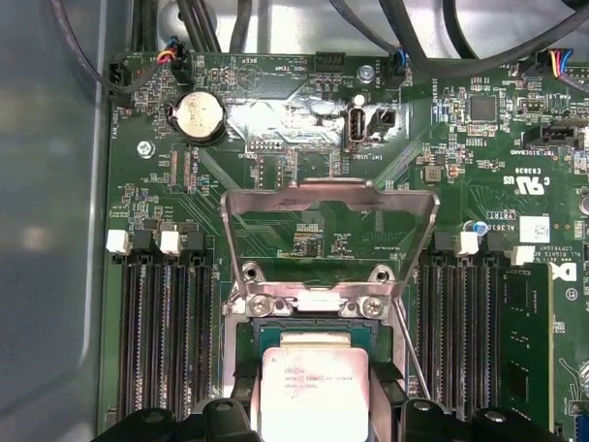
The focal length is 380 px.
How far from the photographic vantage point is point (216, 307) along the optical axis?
16.1 cm

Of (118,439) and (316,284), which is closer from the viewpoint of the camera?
(118,439)

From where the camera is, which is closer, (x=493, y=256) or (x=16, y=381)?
(x=16, y=381)

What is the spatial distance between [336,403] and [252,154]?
0.109m

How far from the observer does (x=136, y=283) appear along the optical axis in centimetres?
15.9

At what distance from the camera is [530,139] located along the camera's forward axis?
0.164 m

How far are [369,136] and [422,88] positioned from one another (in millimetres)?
32

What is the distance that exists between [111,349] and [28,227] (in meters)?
0.066

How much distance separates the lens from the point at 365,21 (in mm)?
185

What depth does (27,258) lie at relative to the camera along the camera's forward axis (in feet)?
0.394

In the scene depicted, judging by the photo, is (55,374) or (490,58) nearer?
(55,374)

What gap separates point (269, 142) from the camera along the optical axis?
6.61 inches

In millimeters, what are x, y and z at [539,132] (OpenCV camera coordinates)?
(102, -37, 159)

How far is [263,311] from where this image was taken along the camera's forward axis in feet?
0.515

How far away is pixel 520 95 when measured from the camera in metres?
0.170

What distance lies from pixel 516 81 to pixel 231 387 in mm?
183

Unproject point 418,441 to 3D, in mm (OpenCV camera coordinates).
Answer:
(29, 51, 88)

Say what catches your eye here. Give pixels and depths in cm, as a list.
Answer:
- motherboard socket (305, 327): 15.7 cm
- cpu (315, 395): 15.1 cm
